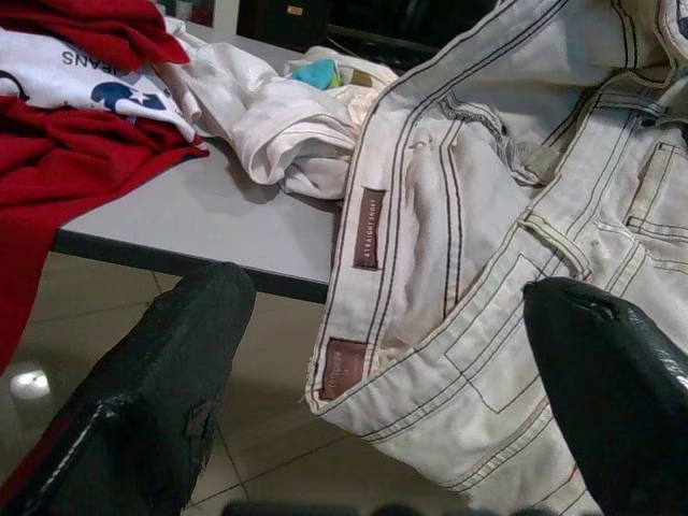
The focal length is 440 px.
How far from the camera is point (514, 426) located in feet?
0.792

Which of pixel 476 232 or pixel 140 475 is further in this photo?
pixel 476 232

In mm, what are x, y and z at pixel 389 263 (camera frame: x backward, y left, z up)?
(-262, -24, -3)

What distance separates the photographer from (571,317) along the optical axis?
8.3 centimetres

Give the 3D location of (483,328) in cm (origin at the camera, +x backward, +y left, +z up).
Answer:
(-25.3, -7.8, -4.0)

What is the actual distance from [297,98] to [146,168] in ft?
0.397

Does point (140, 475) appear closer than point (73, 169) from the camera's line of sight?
Yes

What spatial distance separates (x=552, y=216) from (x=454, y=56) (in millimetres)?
141

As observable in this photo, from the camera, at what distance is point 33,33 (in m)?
0.283

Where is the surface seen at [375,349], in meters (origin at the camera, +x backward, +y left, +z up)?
(-0.262, -0.016, -0.054)

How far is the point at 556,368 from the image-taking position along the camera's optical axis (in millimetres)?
86

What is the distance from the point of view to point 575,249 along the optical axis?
0.278 m

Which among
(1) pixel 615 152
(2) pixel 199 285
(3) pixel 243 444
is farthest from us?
(3) pixel 243 444

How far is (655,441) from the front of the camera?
2.42 inches

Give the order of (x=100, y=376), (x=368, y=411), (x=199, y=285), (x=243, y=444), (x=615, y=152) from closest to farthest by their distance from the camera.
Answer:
1. (x=100, y=376)
2. (x=199, y=285)
3. (x=368, y=411)
4. (x=615, y=152)
5. (x=243, y=444)

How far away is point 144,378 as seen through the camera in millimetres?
60

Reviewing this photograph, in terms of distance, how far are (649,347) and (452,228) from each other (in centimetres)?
20.4

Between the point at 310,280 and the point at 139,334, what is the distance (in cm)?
19.2

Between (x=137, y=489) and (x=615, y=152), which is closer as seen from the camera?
(x=137, y=489)

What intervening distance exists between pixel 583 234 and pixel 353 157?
16.4cm

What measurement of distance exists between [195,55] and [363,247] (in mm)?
243

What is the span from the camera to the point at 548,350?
3.52 inches

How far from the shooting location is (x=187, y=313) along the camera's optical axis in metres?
0.073
